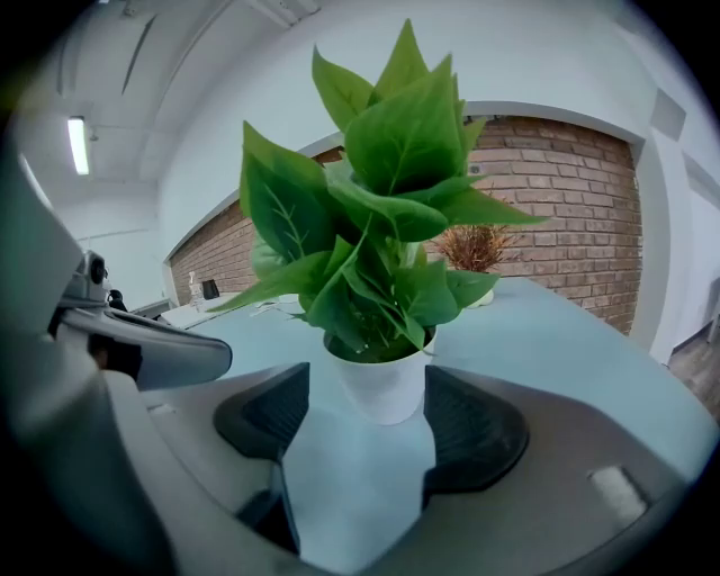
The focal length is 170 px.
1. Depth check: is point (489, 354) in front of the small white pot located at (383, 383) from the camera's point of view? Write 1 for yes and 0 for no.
0
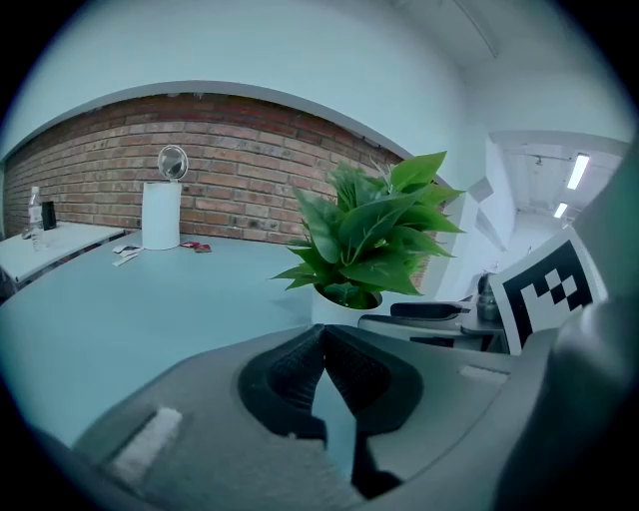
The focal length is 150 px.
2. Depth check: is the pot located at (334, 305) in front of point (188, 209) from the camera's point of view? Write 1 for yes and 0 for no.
1
